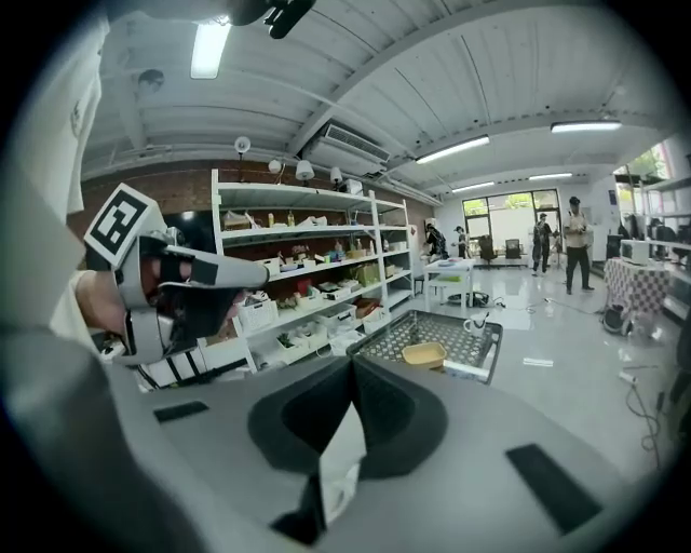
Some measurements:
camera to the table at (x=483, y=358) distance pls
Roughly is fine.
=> Around 54 cm.
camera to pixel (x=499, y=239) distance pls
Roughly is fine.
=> Around 430 cm.
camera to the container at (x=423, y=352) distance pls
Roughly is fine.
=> Around 64 cm.
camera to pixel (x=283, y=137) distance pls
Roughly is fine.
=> Around 187 cm.
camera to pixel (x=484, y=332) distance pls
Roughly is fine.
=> Around 68 cm.
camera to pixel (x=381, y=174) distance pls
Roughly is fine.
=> Around 296 cm.
